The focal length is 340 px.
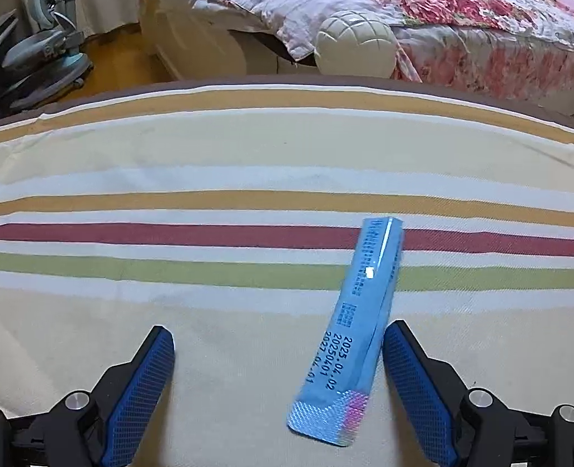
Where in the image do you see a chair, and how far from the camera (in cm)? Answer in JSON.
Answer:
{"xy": [45, 37], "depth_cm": 131.3}

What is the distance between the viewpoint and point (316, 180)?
0.549ft

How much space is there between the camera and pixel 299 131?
0.632 ft

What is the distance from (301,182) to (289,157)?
0.020 metres

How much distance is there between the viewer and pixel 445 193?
0.162 meters

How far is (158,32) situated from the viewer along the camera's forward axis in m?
1.379

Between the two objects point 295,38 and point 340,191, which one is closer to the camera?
point 340,191

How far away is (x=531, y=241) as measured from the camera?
0.471 feet

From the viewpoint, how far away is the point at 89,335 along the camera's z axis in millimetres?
117

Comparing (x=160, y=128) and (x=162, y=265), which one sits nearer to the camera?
(x=162, y=265)

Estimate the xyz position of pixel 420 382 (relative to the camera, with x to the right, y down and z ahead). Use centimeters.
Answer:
(3.7, 4.1, 8.3)

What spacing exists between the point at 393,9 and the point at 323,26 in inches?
5.71

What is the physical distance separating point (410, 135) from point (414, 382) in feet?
0.493

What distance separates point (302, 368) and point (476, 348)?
6.9 centimetres

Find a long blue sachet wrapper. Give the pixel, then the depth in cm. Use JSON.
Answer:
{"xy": [362, 315], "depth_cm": 11.8}

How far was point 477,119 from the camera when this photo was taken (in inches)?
8.11

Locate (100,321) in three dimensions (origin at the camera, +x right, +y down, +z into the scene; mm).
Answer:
(-76, 36, 122)

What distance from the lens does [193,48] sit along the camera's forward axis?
0.933 metres

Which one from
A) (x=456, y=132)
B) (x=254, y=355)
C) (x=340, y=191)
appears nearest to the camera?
(x=254, y=355)
